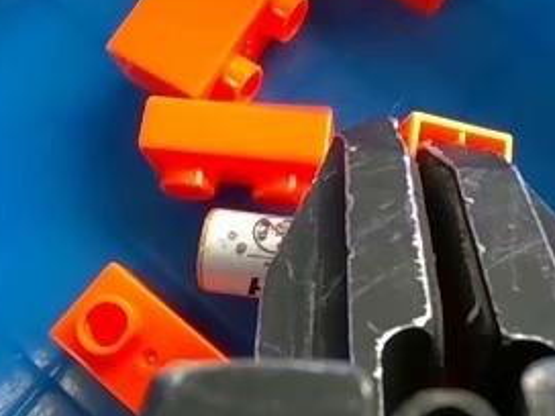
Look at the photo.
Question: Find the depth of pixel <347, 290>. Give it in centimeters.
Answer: roughly 7.0cm

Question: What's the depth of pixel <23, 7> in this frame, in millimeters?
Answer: roughly 157mm

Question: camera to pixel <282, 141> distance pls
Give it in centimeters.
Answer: roughly 12.7cm

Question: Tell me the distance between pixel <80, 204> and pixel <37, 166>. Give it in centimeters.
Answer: roughly 1.1cm

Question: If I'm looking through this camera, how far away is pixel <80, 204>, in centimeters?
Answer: roughly 14.6cm

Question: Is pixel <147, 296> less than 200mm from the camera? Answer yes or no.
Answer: yes

